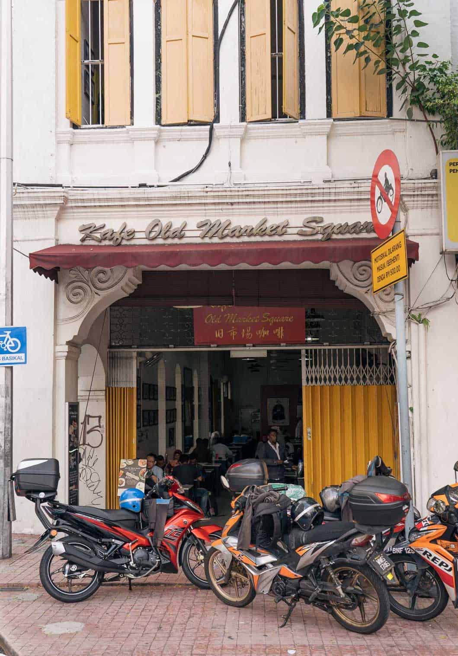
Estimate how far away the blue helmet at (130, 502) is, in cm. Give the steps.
Endpoints: (119, 497), (144, 497)
Actual size: about 25.9 cm
Size in pixels = 144 - 119 = 25 px
Focal length: about 700 px
Depth = focal length * actual size / size in pixels = 700 * 25.9 / 25 = 725.2 cm
